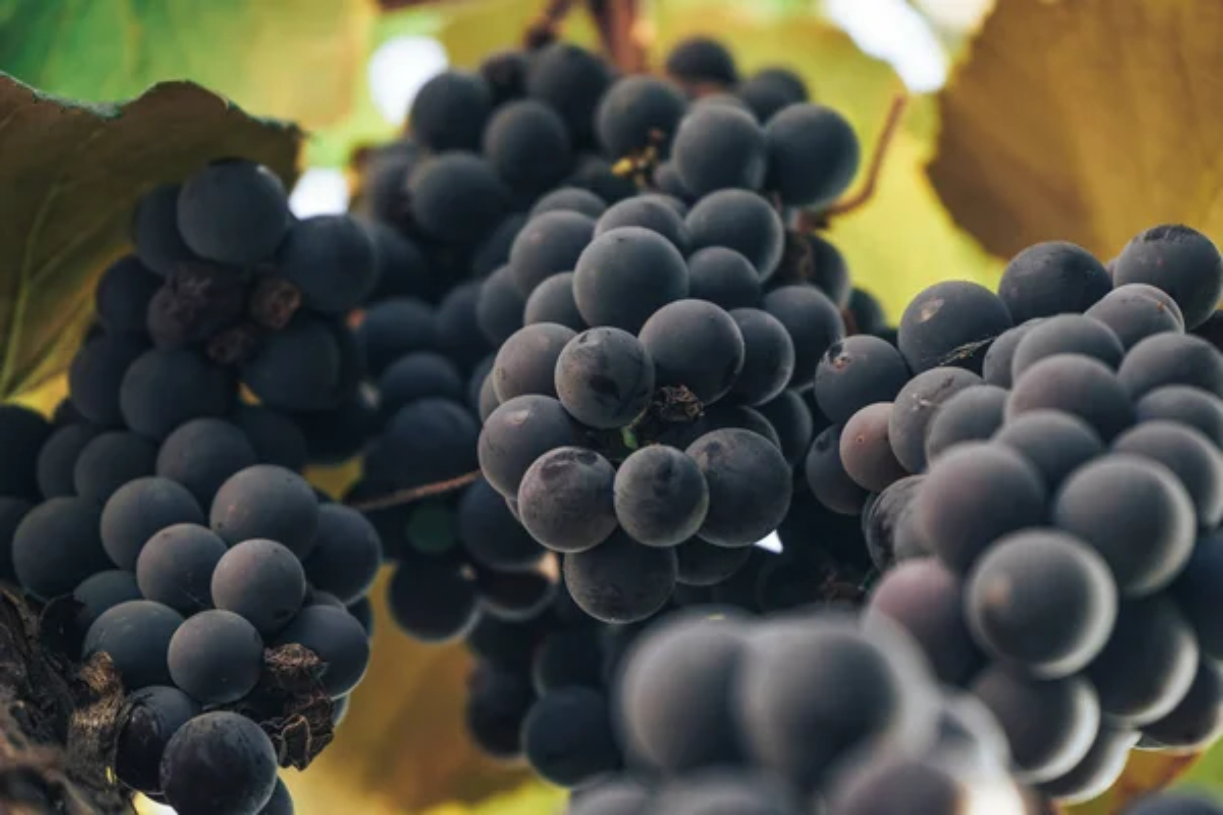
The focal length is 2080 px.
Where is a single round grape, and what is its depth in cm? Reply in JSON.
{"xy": [828, 695], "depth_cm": 18.2}
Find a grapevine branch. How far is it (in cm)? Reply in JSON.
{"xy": [416, 494], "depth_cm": 29.7}
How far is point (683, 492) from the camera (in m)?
0.242
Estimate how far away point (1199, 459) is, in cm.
21.3
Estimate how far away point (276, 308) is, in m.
0.295
